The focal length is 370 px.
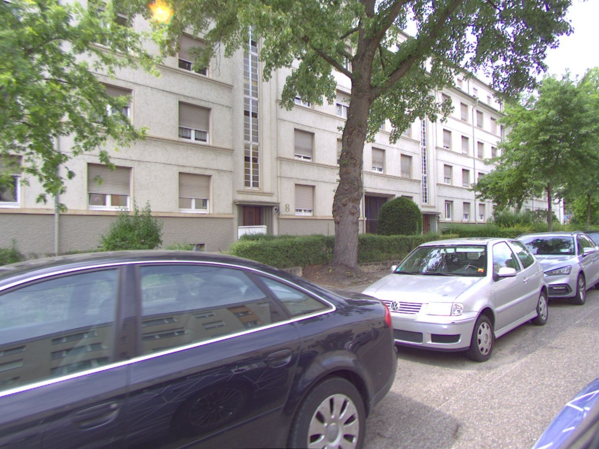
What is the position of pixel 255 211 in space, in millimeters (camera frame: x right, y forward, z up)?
(-2294, 19149, 628)

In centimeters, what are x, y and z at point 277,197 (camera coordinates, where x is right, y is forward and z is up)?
(-116, 1953, 138)

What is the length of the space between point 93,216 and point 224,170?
6.04m

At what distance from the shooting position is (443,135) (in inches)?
1264

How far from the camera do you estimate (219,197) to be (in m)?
17.0

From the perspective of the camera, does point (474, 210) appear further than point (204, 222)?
Yes

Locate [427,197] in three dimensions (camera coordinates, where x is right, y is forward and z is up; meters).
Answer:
(10.42, 31.05, 2.14)

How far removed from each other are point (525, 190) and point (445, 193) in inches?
310

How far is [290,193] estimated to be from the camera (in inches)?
789

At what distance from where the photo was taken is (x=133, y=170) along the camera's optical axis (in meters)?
14.3

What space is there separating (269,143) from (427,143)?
17.2m

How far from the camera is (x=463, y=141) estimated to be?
34.7m

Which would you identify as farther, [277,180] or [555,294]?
[277,180]

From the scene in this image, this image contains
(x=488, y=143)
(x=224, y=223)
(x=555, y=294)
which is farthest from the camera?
(x=488, y=143)

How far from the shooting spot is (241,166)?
18.1 meters

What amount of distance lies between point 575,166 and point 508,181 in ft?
16.5

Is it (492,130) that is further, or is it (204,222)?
(492,130)

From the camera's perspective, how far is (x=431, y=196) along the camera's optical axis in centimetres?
3118

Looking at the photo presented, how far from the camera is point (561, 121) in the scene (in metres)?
21.7

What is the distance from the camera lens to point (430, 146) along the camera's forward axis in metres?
31.3

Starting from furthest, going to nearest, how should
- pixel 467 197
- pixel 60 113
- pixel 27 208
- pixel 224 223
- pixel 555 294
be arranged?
pixel 467 197, pixel 224 223, pixel 27 208, pixel 555 294, pixel 60 113

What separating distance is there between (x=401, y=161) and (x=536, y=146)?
8420 millimetres

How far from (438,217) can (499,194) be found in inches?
215
